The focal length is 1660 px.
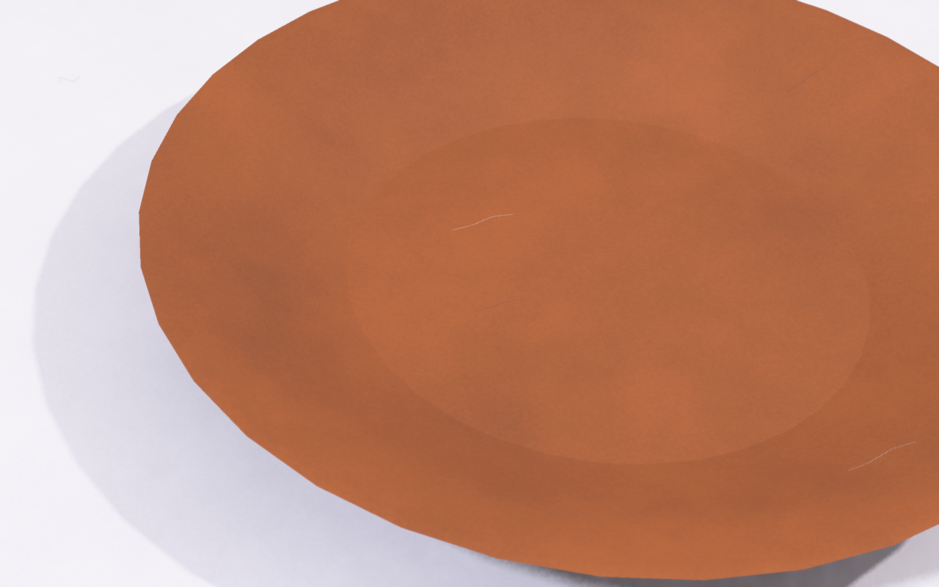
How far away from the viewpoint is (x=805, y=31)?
17.19 inches

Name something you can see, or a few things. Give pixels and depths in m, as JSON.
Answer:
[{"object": "plate", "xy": [571, 275], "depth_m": 0.384}]

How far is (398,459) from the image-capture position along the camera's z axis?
325 millimetres

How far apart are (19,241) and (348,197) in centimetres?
7.8

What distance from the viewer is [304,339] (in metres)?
0.356

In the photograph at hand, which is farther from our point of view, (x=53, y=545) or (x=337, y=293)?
(x=337, y=293)

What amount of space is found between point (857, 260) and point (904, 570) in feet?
0.297

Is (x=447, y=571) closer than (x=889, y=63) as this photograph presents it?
Yes

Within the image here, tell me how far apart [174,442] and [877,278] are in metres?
0.166

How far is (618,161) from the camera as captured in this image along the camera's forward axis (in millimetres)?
418

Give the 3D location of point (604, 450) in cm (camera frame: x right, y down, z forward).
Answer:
(2.8, 3.2, 34.4)

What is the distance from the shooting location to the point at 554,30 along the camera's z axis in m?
0.442

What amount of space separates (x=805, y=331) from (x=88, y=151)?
18.3 cm

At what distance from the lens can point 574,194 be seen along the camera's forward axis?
16.02 inches

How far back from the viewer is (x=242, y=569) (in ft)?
1.053

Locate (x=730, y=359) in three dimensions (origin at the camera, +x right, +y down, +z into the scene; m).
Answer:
(0.058, 0.015, 0.366)

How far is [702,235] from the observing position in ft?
1.305
